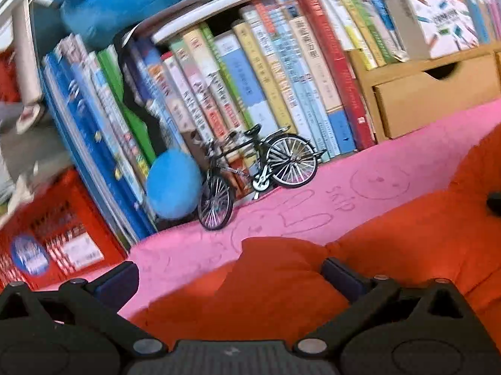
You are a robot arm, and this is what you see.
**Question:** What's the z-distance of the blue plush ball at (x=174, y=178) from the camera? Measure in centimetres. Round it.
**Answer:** Roughly 29cm from the viewpoint.

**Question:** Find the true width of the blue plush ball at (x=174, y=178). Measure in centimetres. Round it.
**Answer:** Somewhere near 6cm.

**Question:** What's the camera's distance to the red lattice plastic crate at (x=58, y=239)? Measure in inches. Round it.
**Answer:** 14in.

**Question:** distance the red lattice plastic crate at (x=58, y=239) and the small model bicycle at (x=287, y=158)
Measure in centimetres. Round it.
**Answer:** Close to 33cm.

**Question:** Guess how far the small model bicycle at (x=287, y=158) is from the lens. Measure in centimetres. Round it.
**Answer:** 32cm from the camera.

